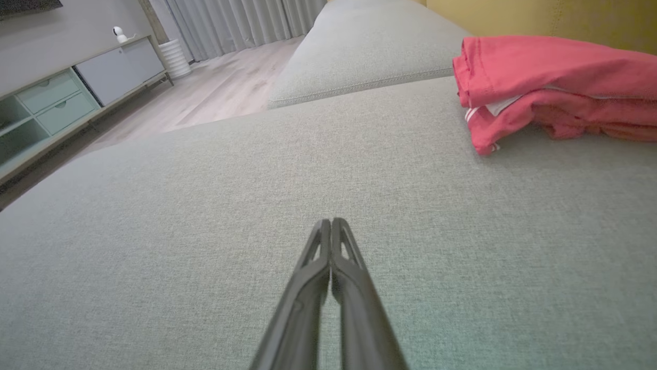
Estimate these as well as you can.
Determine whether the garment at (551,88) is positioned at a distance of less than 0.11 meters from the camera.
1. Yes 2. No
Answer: 2. No
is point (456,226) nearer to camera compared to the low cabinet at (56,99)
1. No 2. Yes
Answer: 2. Yes
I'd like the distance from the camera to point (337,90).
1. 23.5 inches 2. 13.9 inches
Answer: 1. 23.5 inches
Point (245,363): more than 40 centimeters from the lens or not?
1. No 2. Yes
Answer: 1. No
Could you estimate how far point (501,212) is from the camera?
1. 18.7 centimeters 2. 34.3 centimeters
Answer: 1. 18.7 centimeters
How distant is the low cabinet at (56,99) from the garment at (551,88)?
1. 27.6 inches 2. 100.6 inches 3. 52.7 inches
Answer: 2. 100.6 inches
